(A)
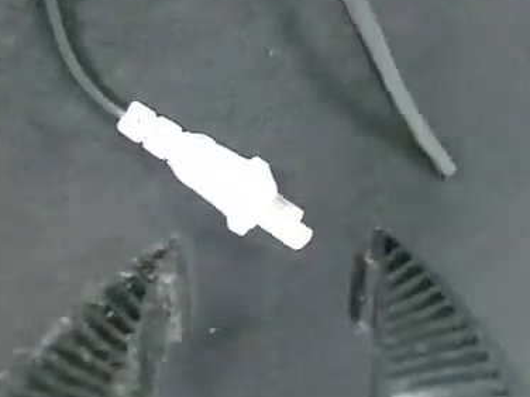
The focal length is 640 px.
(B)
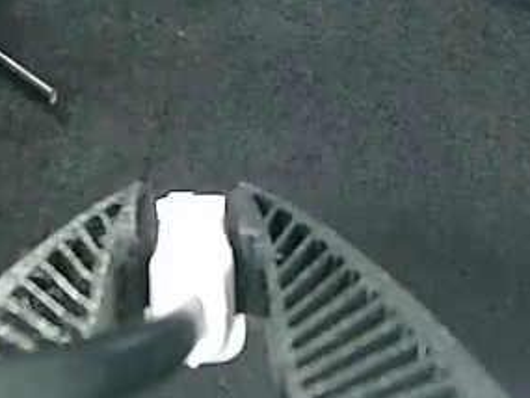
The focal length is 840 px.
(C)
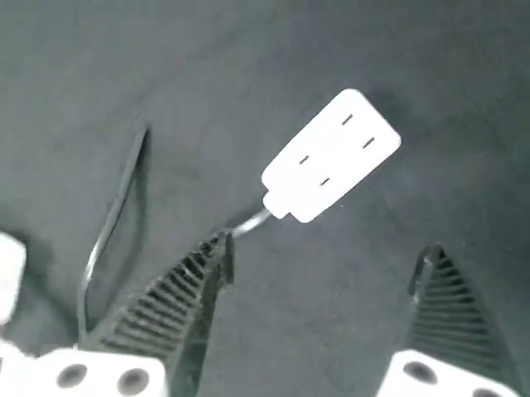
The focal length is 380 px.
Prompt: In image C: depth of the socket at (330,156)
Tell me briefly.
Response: I'd say 14.2 centimetres.

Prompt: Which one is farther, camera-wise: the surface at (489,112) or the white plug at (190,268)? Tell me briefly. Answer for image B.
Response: Farther: the surface at (489,112)

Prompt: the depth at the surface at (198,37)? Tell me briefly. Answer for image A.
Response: Close to 15.2 centimetres.

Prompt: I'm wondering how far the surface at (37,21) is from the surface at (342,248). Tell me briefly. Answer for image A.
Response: approx 10.7 centimetres

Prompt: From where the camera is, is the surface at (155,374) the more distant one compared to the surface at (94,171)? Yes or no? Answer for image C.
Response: No

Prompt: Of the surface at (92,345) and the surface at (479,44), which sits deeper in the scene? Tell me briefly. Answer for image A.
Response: It's the surface at (479,44).

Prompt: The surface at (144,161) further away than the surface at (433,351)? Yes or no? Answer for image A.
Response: Yes

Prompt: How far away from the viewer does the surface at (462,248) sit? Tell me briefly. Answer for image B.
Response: It's 21.3 centimetres away.

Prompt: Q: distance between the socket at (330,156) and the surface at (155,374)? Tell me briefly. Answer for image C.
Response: Best guess: 9.7 centimetres.

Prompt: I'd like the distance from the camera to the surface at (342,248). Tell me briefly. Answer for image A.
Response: It's 19.3 centimetres away.

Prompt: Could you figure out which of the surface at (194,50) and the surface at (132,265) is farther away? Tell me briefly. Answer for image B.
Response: The surface at (194,50), it's more distant.

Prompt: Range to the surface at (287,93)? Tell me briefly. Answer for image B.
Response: 22.1 centimetres or so.

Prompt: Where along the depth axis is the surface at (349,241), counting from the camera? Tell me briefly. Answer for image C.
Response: 16.9 centimetres, roughly.

